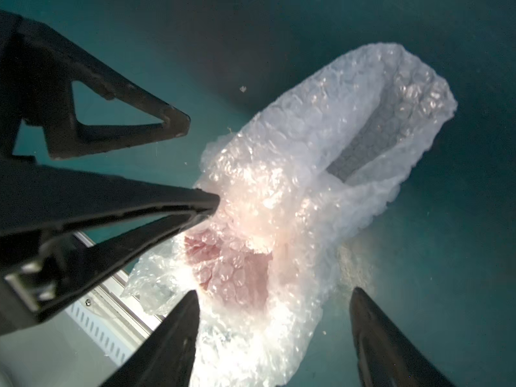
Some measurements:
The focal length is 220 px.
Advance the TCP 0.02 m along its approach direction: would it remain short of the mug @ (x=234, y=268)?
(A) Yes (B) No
A

